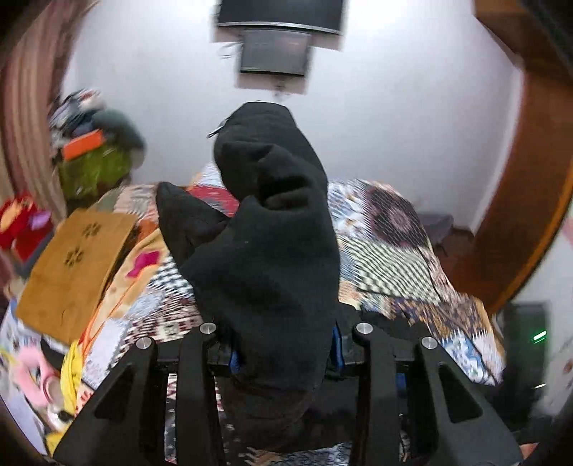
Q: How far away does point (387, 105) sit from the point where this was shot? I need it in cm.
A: 113.0 cm
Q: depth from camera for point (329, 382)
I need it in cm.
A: 21.1 cm
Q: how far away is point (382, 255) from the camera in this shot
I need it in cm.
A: 53.1 cm
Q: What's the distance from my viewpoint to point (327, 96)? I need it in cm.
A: 112.9 cm
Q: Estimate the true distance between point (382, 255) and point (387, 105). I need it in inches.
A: 44.1 in
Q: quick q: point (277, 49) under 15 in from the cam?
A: No
